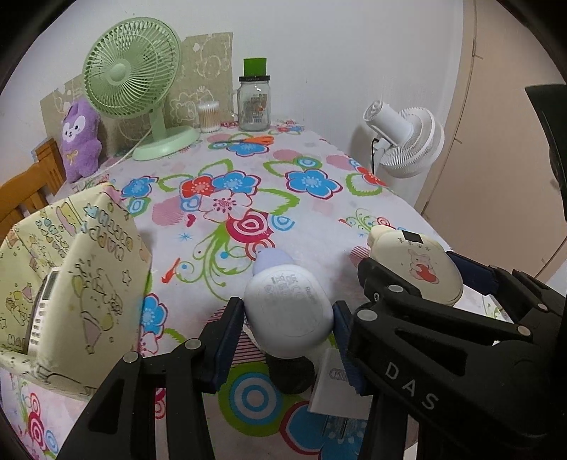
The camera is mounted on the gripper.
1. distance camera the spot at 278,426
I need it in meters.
0.110
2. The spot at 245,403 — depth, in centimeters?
12.0
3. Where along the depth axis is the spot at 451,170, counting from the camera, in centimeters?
84.8
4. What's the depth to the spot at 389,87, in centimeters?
60.0
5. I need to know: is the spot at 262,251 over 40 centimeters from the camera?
No
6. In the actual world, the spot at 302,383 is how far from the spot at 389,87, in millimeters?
938
